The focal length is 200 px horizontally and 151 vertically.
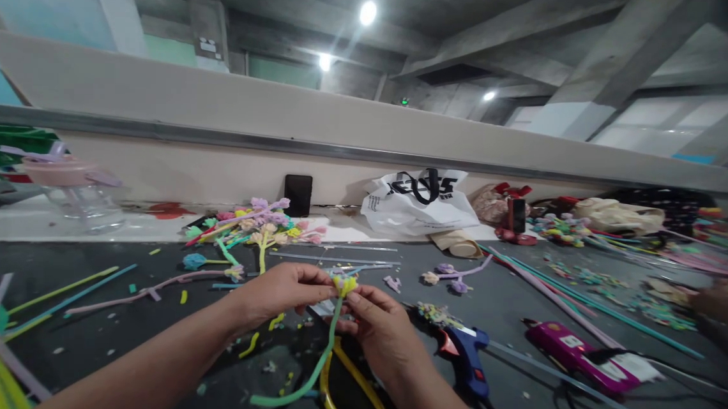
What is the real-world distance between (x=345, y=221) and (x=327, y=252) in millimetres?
184

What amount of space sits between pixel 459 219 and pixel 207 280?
639 mm

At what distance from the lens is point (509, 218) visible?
0.83 metres

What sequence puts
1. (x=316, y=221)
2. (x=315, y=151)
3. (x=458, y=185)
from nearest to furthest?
(x=315, y=151)
(x=316, y=221)
(x=458, y=185)

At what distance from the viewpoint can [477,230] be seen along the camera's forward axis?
78.6cm

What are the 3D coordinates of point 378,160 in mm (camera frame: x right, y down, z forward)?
(37, -161, 586)

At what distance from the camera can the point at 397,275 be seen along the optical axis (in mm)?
441

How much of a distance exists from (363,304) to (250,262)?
26.9 centimetres

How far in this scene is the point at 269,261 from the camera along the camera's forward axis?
15.12 inches

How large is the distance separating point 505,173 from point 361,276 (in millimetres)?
731

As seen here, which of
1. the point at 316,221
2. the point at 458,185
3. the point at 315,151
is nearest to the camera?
the point at 315,151

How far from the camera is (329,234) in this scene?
0.53 m

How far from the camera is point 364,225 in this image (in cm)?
62.3

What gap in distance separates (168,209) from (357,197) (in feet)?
1.83

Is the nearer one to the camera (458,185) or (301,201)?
(301,201)

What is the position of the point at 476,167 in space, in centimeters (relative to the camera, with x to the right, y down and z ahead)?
(35.6, -15.9, 73.7)

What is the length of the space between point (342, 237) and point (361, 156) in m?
0.30

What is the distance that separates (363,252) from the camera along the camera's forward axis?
19.28 inches

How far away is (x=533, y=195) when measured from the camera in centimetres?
112.2

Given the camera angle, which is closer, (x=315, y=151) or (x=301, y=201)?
(x=315, y=151)

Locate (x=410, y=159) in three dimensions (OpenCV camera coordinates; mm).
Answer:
(127, -170, 621)

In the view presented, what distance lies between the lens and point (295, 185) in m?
0.56
